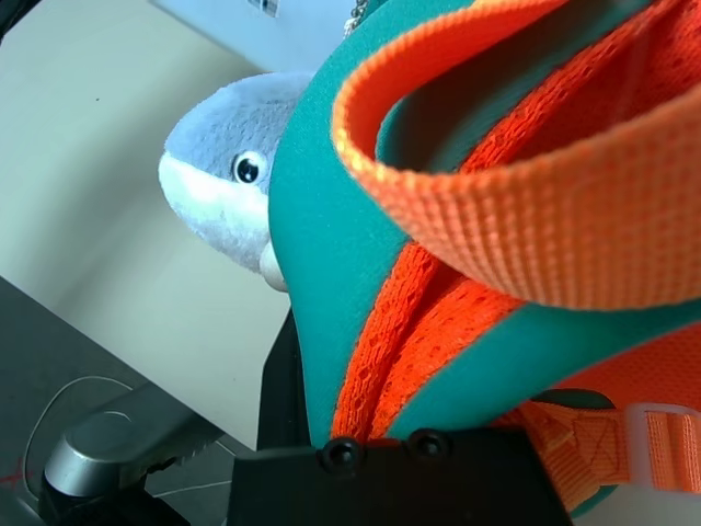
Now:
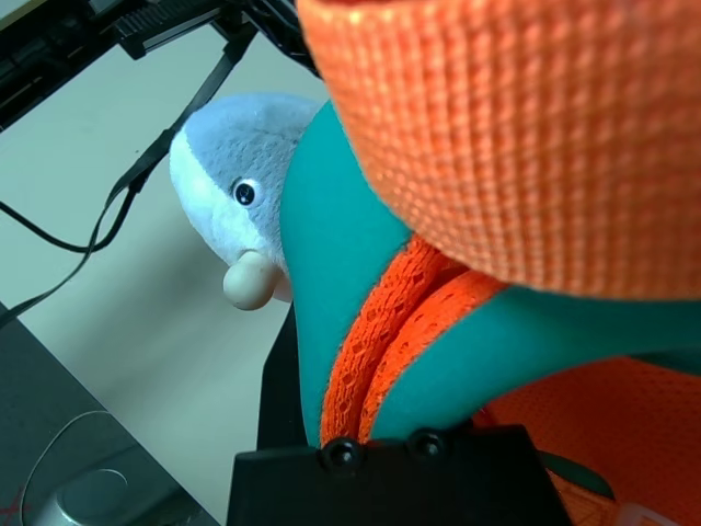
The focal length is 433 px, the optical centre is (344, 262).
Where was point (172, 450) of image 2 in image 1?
[182, 383]
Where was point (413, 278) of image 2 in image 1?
moved
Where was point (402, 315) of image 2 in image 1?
moved
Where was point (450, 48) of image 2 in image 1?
moved
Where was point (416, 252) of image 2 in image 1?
moved
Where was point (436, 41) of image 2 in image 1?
moved
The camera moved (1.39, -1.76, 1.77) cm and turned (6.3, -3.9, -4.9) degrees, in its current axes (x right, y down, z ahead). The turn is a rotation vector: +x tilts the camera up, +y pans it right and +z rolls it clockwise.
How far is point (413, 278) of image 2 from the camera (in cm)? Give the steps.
Match in image 1: it moved, so can't triangulate
Depth by eye ~ 6.2 cm
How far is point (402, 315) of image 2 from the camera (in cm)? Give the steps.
Match in image 1: it moved, so can't triangulate
Depth by eye ~ 6.4 cm
